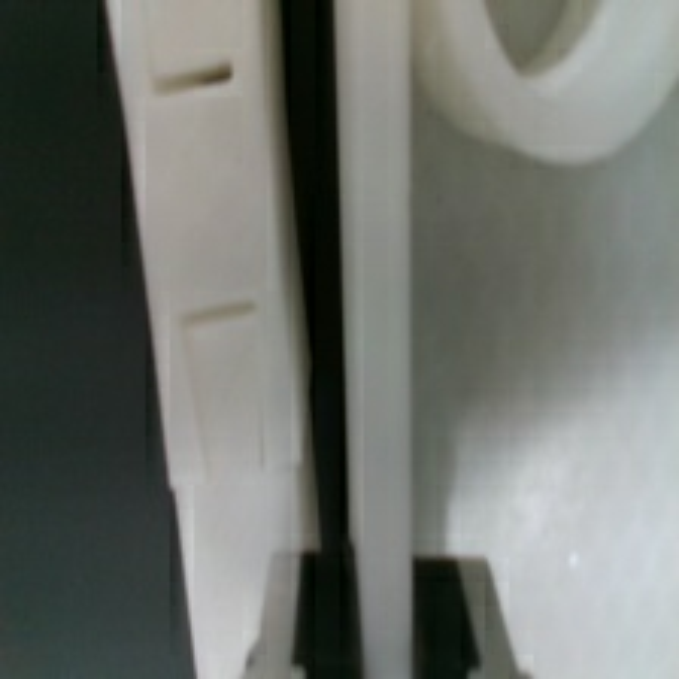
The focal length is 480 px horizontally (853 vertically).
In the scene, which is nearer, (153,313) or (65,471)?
(153,313)

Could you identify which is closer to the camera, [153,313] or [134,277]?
[153,313]

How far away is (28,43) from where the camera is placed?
95 millimetres

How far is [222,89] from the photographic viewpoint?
2.81 inches

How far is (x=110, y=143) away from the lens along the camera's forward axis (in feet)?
0.32

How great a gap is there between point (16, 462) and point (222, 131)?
7.4cm

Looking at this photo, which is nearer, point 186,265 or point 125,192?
point 186,265

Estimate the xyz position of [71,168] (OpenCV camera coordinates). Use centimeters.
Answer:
(-5.6, -1.9, 9.8)

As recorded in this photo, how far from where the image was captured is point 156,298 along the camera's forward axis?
76 millimetres

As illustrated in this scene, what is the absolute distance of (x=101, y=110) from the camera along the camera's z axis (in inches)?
3.81

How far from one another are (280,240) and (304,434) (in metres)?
0.02

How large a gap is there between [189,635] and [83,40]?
7.7cm

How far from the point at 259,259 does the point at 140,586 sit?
65 millimetres

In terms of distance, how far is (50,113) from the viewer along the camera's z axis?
97 millimetres

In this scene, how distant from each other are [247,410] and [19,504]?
0.07 metres

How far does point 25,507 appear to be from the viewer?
0.11 meters

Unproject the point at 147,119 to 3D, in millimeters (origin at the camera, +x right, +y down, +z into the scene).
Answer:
(-29, -18, 72)

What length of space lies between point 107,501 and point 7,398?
2.5cm

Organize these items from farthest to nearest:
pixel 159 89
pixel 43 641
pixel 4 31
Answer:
pixel 43 641 > pixel 4 31 > pixel 159 89

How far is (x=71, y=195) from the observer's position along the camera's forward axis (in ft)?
0.33

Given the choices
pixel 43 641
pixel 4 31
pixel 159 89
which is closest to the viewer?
pixel 159 89

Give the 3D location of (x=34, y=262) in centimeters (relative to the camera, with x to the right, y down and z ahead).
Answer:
(-6.5, -0.9, 10.1)

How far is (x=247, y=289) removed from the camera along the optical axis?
2.98 inches
